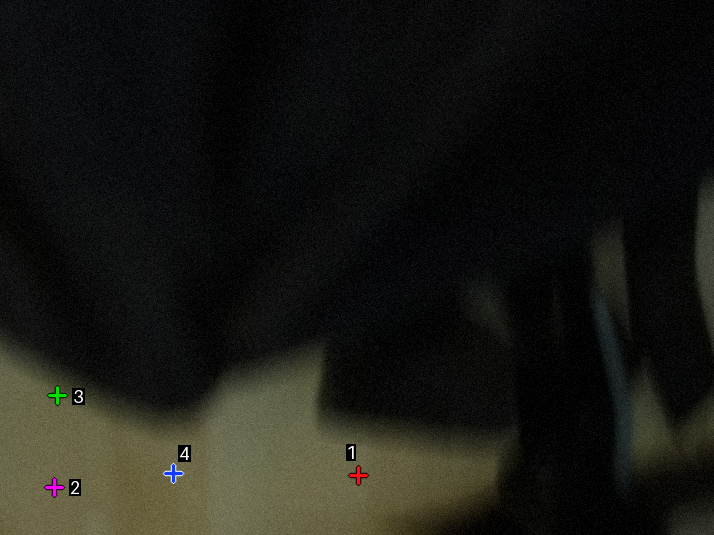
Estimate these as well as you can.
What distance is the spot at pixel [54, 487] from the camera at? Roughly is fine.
~28 centimeters
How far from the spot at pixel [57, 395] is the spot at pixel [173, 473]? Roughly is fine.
~5 centimeters
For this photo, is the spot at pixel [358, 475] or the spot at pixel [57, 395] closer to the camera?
The spot at pixel [57, 395]
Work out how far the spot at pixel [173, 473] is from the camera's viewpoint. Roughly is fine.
~29 centimeters
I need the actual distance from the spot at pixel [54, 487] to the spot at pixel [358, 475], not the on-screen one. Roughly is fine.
~10 centimeters
